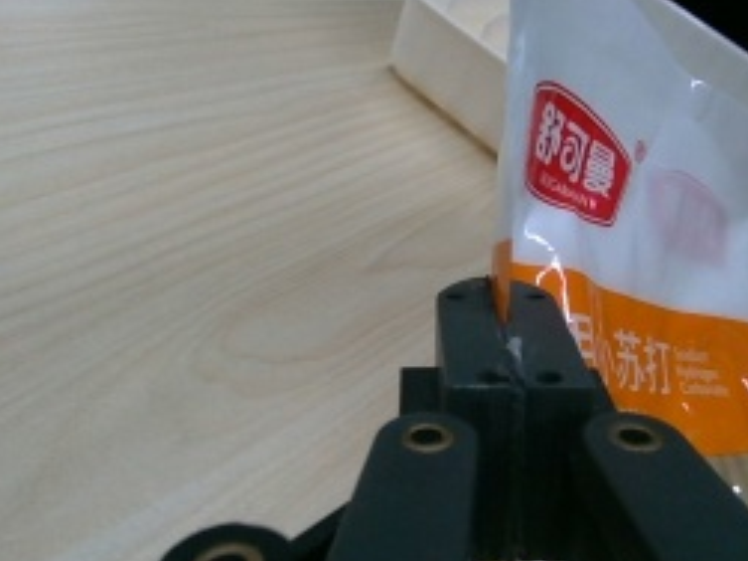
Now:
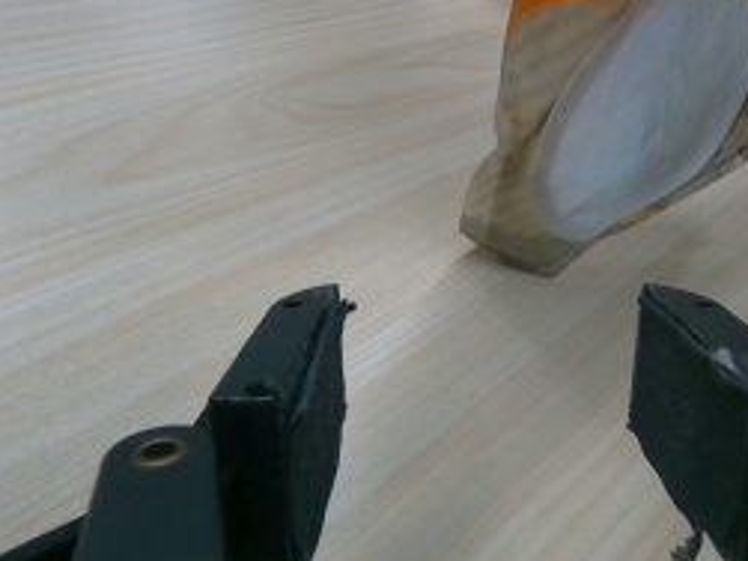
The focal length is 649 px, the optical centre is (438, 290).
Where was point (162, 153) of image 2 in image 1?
[47, 505]
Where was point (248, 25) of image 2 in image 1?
[163, 220]
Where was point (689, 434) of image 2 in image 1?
on the gripper
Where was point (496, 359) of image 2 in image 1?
out of view
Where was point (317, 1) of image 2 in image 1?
[249, 169]
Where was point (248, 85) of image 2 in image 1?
[171, 335]
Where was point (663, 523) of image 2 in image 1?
out of view
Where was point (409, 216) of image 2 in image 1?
hidden
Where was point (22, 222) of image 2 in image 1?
out of view
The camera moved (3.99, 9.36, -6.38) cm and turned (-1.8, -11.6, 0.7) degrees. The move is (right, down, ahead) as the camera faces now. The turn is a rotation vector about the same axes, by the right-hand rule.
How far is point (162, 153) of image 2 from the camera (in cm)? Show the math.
In image 1: (47, 505)
Lens distortion: small
With the camera's turn undone = (47, 505) rotated by (1.8, 11.6, -0.7) degrees = (213, 468)
Disparity in y = 468 - 153 = 315 px
Pixels from centre = 468 - 290 = 178 px
Depth = (focal length * move down - pixels from centre * move ahead) / disparity = (649 * 9.36 - 178 * (-6.38)) / 315 = (6074.64 - (-1135.64)) / 315 = 7210.28 / 315 = 22.9 cm
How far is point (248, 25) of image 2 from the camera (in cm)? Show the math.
In image 1: (163, 220)
Lens distortion: small
With the camera's turn undone = (163, 220) rotated by (1.8, 11.6, -0.7) degrees = (306, 207)
Disparity in y = 207 - 25 = 182 px
Pixels from centre = 207 - 290 = -83 px
Depth = (focal length * move down - pixels from centre * move ahead) / disparity = (649 * 9.36 - (-83) * (-6.38)) / 182 = (6074.64 - 529.54) / 182 = 5545.1 / 182 = 30.5 cm
